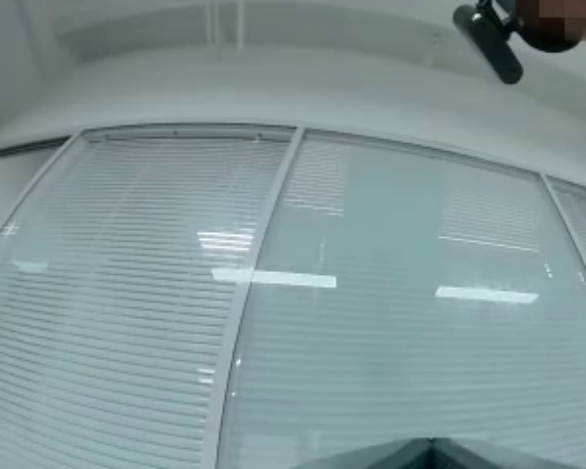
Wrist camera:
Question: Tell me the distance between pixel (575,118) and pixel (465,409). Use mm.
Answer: My estimate is 2511 millimetres.

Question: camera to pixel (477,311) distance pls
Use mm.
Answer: I'd say 650 millimetres.

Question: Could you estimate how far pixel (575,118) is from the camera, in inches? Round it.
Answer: 62 inches from the camera.

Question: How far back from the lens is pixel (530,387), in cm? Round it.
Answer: Pixel (530,387) sits about 48 centimetres away.

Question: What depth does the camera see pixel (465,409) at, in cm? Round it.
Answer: About 49 centimetres.

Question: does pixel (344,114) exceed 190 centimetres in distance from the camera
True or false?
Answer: False.

